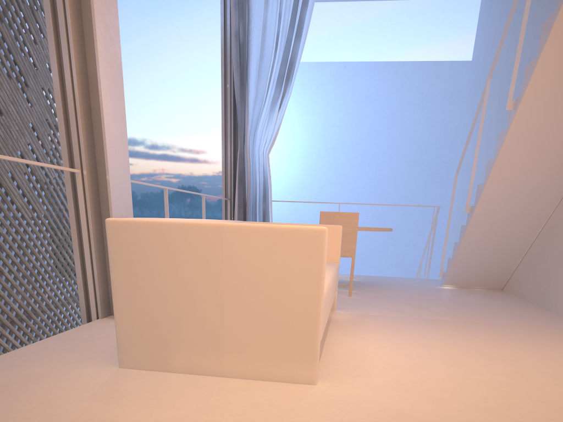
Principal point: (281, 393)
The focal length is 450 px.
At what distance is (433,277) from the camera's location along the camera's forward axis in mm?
9006

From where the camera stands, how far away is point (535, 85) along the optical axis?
1.65 metres

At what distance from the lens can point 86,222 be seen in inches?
59.9

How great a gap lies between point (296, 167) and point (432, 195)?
2.64 meters

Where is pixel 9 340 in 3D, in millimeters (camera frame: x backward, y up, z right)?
(-3483, 404, -2098)

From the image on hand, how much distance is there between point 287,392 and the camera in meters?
1.01

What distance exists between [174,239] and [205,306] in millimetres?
158

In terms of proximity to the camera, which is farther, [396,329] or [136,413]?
[396,329]

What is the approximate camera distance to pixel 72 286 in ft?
14.4

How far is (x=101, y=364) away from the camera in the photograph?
1.15 m

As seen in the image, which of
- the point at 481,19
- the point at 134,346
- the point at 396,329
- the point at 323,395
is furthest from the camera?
the point at 481,19

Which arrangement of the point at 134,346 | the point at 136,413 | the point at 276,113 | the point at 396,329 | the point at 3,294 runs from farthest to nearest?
the point at 3,294 > the point at 276,113 > the point at 396,329 > the point at 134,346 > the point at 136,413

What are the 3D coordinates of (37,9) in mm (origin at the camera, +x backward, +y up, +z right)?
(-3620, 3072, -1951)

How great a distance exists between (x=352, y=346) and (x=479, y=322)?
74 cm

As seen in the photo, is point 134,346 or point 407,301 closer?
point 134,346

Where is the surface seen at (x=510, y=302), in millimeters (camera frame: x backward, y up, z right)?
(-2381, 476, 1205)

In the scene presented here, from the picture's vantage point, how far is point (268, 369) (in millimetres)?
1063

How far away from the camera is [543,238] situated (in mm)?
2291

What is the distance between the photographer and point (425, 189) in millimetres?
8492

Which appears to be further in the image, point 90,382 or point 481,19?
point 481,19

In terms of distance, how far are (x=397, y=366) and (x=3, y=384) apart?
0.95 m

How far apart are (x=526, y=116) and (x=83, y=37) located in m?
1.61

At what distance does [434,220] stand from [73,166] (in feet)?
8.55
